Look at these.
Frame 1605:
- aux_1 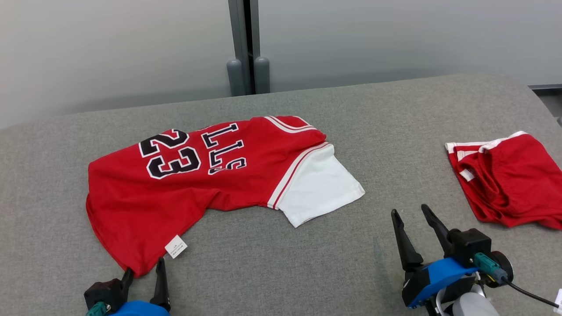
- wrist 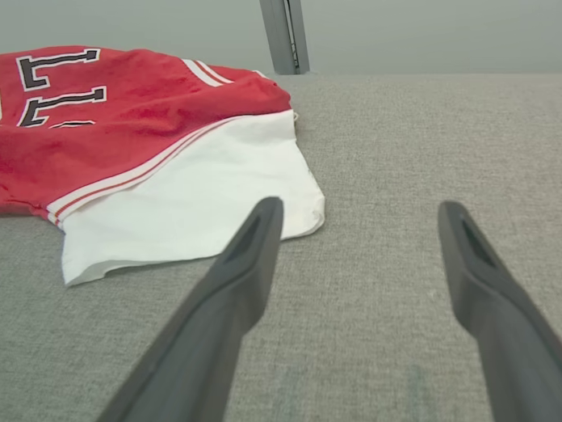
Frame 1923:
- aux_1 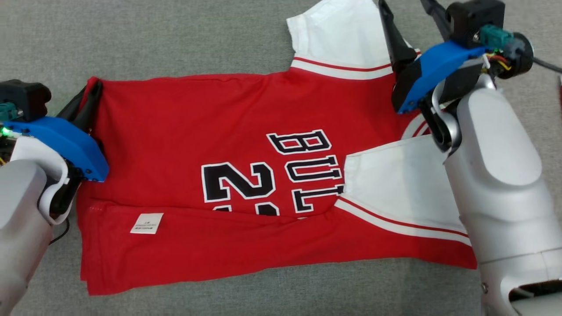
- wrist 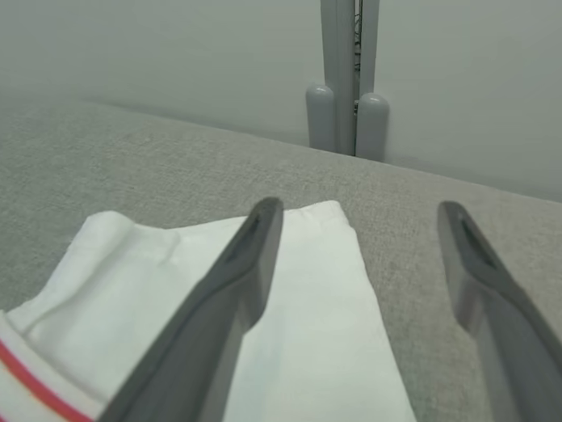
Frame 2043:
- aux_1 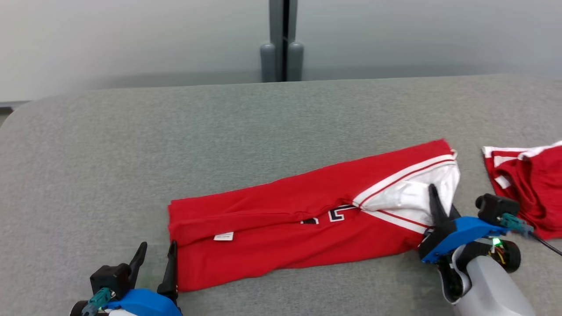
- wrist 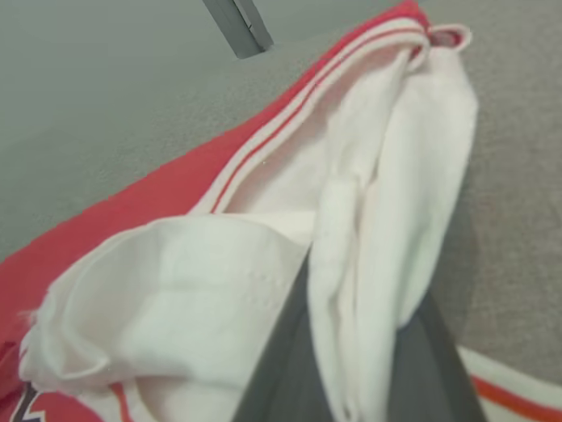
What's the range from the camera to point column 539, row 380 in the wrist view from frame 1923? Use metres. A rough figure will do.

~0.06m

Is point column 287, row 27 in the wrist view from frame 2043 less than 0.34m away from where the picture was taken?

No

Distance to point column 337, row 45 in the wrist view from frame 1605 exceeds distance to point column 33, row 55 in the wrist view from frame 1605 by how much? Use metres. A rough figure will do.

~0.30m

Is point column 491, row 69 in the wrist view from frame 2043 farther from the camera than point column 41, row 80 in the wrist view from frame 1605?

No

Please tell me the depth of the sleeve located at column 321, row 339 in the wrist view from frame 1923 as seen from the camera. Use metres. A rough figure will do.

~0.16m

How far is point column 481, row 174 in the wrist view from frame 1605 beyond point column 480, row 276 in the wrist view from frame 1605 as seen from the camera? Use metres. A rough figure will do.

~0.14m

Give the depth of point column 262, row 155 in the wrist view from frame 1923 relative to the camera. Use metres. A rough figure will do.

~0.26m

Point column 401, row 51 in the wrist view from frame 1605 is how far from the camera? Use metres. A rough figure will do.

~0.60m

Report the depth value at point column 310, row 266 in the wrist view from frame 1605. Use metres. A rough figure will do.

~0.19m

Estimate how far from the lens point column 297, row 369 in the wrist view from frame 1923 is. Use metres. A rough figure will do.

~0.15m

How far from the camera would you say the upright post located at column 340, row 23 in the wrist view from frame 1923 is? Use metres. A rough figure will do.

~0.42m

